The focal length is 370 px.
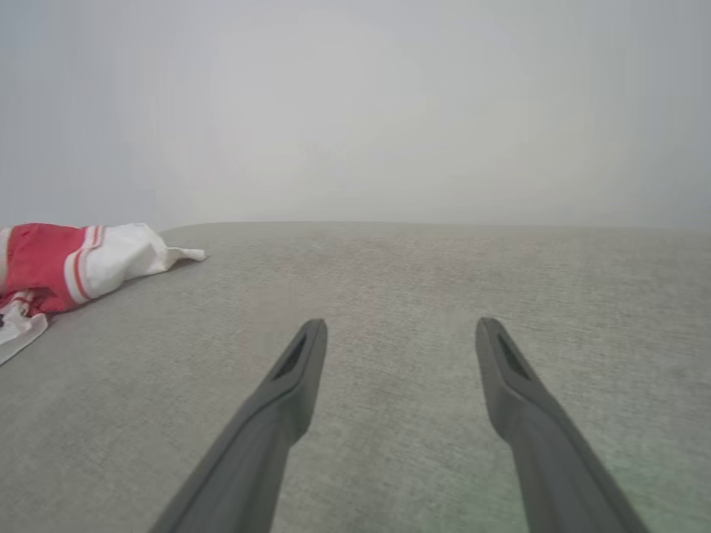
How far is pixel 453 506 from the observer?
125 mm

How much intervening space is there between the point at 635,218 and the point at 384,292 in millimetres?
306

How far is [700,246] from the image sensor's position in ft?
0.68

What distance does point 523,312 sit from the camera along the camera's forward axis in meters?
0.20

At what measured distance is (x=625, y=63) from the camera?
0.30 m

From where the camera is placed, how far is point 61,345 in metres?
0.32

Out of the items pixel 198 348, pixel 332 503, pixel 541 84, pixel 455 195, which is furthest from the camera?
pixel 455 195

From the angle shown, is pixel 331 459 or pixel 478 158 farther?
pixel 478 158

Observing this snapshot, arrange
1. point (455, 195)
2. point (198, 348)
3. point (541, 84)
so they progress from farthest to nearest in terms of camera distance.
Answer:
point (455, 195) > point (541, 84) > point (198, 348)

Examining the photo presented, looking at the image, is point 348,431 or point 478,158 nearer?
point 348,431

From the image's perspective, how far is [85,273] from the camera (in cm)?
35.3

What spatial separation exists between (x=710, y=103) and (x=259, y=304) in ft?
1.35

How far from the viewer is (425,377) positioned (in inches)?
6.90

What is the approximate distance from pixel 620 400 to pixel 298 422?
0.13 m

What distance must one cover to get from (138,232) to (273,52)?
27.8 cm

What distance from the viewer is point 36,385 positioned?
0.907 feet

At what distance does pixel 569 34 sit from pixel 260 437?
39.6 centimetres

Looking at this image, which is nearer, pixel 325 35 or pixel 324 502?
pixel 324 502

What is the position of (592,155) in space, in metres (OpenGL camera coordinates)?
(0.240, 0.114, -0.349)

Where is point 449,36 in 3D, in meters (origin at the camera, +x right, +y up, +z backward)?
(0.094, 0.232, -0.359)

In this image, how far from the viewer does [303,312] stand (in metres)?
0.25

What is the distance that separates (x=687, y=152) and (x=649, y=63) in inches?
3.58

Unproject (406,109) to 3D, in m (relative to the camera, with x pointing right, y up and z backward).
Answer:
(0.059, 0.184, -0.426)
